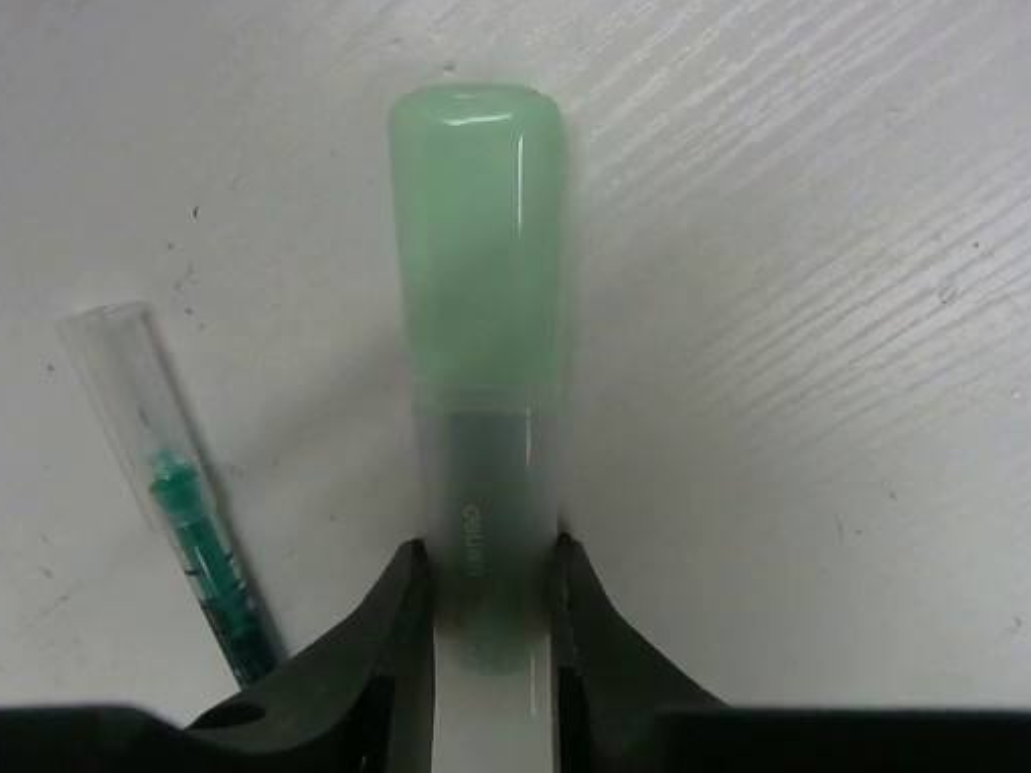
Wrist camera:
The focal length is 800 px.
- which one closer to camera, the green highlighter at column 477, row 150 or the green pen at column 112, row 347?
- the green highlighter
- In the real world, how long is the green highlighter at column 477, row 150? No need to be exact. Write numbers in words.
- ten centimetres
